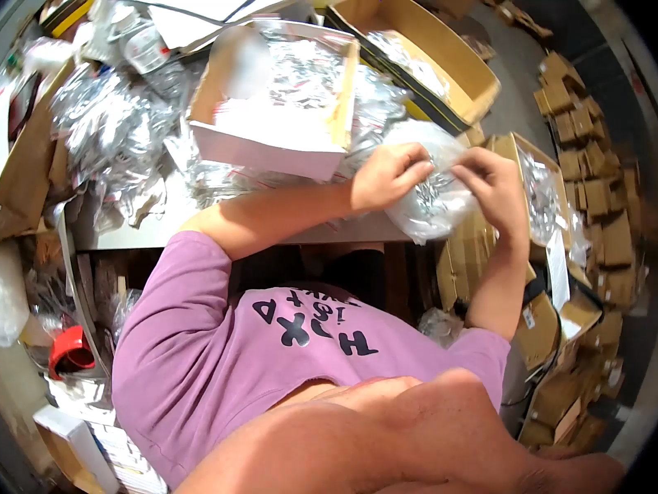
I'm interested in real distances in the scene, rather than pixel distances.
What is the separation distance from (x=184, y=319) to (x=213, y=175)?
0.227 m

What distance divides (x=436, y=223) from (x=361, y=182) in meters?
0.135

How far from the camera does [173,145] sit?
0.322m

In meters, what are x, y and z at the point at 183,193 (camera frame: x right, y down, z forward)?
(-0.237, -0.088, 0.360)

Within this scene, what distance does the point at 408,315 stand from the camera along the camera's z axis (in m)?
0.801

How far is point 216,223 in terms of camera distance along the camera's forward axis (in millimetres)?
282

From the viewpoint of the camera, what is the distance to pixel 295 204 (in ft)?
1.012

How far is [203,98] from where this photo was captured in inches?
8.15

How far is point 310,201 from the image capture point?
312 mm

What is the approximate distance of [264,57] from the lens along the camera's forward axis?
259mm

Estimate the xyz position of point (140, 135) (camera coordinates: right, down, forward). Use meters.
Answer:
(-0.298, -0.179, 0.292)

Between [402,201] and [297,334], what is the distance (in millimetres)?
226

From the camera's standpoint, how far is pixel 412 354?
0.875ft

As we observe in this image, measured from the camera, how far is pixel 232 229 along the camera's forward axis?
287 millimetres

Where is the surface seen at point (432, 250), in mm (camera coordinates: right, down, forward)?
(286, 9, 663)

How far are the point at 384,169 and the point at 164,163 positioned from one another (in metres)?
0.348
